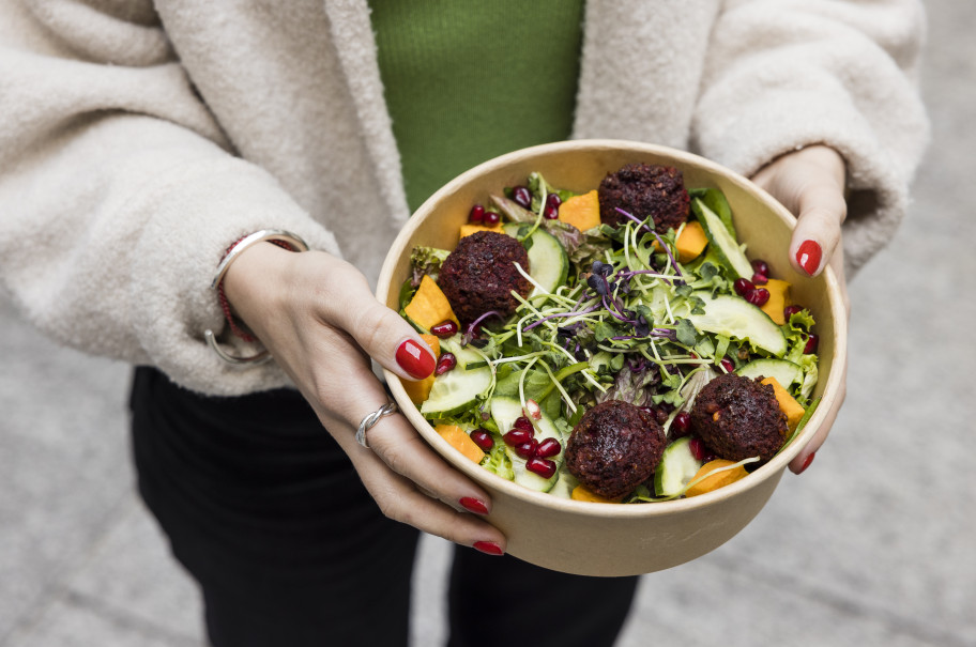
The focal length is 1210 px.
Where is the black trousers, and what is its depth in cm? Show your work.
Position in the image: (323, 535)
Edges: (135, 453), (610, 642)
Apparent size = √((610 − 135)² + (642 − 453)²) = 511 px
Physical size ≈ 26.0 cm
Depth = focal length × physical size / apparent size = 1210 × 26.0 / 511 = 61.6 cm
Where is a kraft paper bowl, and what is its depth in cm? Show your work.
Position in the image: (614, 522)
Edges: (585, 140), (653, 570)
Apparent size = √((653 − 585)² + (570 − 140)²) = 435 px
Physical size ≈ 16.6 cm
Depth = focal length × physical size / apparent size = 1210 × 16.6 / 435 = 46.2 cm
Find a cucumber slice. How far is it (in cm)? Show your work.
Position in the image: (738, 322)
Edges: (692, 295), (786, 342)
Apparent size = √((786 − 692)² + (342 − 295)²) = 105 px
Physical size ≈ 4.1 cm
Depth = focal length × physical size / apparent size = 1210 × 4.1 / 105 = 47.2 cm
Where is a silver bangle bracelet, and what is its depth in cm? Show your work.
Position in the image: (224, 270)
Edges: (225, 360), (267, 229)
Apparent size = √((267 − 225)² + (360 − 229)²) = 138 px
Physical size ≈ 5.6 cm
Depth = focal length × physical size / apparent size = 1210 × 5.6 / 138 = 49.1 cm
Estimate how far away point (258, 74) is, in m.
0.52
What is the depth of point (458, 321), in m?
0.49
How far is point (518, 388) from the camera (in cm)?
46.7
